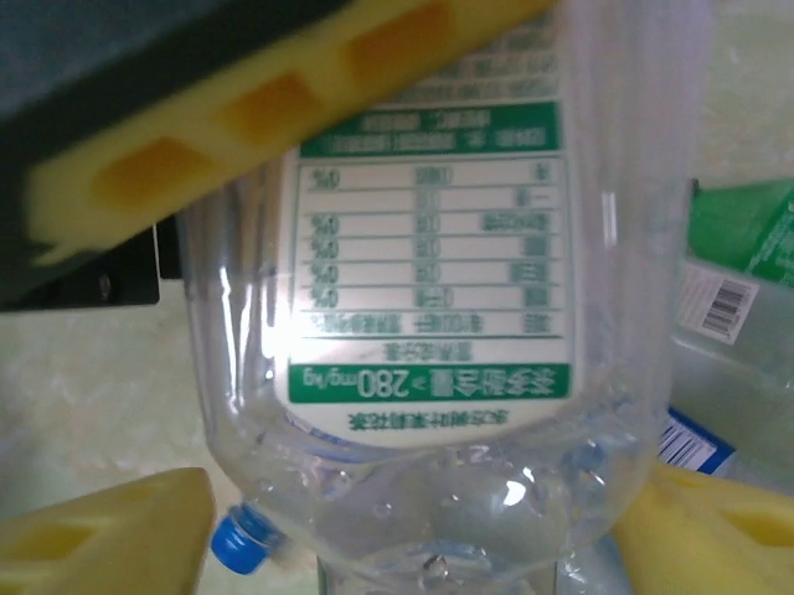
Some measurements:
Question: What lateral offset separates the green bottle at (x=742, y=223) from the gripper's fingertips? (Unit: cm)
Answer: right by 16.2 centimetres

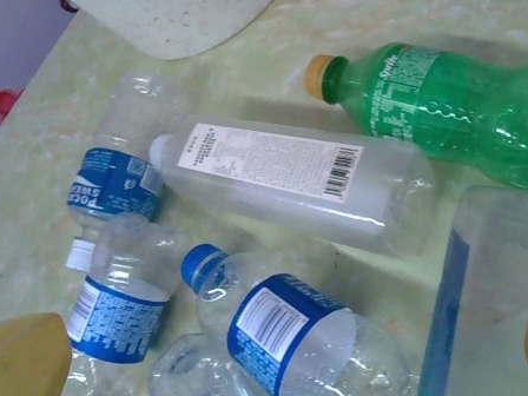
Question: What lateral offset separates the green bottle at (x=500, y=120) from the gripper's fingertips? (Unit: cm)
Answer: right by 9.9 centimetres

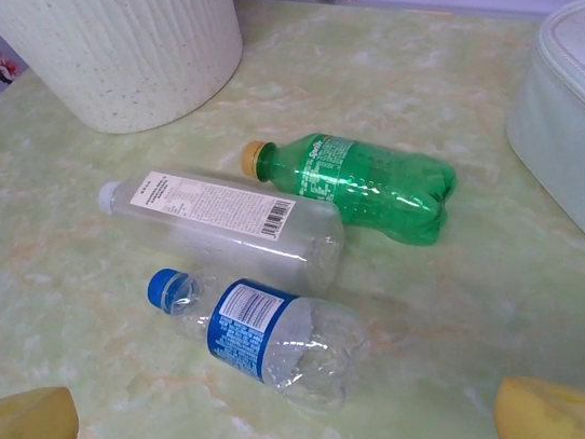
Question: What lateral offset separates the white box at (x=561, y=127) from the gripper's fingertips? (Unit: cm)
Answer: right by 18.0 centimetres

